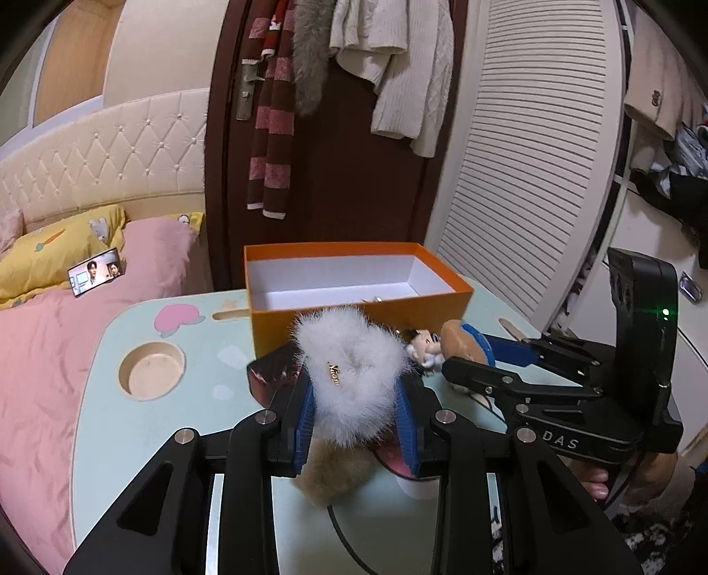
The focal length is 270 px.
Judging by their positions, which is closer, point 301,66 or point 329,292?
point 329,292

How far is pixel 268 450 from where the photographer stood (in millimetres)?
65

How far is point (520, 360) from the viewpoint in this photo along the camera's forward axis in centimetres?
17.3

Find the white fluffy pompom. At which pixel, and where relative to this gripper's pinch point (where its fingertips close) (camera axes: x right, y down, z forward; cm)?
(354, 376), offset (0.1, -0.3, -2.5)

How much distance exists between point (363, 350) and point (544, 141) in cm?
76.4

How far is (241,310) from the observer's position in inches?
12.04

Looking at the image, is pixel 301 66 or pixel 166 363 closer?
pixel 166 363

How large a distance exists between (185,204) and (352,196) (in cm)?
55.9

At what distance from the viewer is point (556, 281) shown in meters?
0.52

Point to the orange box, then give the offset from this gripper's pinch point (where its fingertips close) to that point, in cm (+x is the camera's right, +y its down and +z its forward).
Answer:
(277,328), offset (-6.1, -0.8, 8.7)

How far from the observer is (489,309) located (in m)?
0.40

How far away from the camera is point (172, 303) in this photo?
0.29 m

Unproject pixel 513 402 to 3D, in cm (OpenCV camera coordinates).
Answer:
(8.7, 5.7, 12.1)

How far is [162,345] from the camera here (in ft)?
0.77

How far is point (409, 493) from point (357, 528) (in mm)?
47

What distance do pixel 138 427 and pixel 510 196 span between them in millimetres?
895

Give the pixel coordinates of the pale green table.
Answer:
(132, 442)

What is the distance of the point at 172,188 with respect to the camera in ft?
2.21

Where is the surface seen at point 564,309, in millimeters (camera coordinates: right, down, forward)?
(552, 34, 547)
